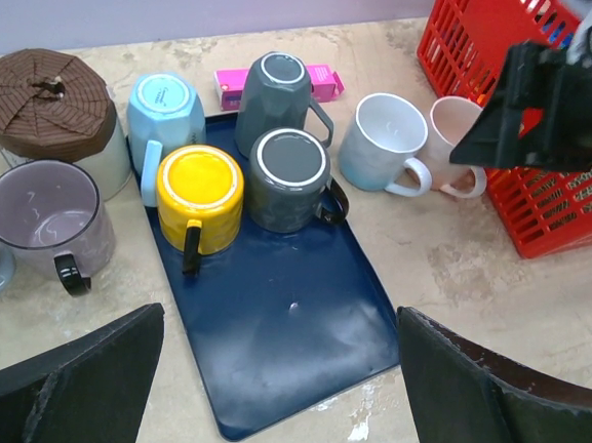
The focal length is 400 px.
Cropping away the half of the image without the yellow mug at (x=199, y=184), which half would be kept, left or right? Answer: left
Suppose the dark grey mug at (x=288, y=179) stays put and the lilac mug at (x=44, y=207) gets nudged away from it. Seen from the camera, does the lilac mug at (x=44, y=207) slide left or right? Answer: left
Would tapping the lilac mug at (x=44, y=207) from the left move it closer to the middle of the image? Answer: yes
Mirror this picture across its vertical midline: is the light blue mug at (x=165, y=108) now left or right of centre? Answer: right
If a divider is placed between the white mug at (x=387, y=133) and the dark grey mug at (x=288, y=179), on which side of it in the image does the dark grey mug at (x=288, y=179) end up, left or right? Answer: left
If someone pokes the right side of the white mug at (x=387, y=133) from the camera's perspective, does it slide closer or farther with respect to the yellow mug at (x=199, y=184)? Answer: closer
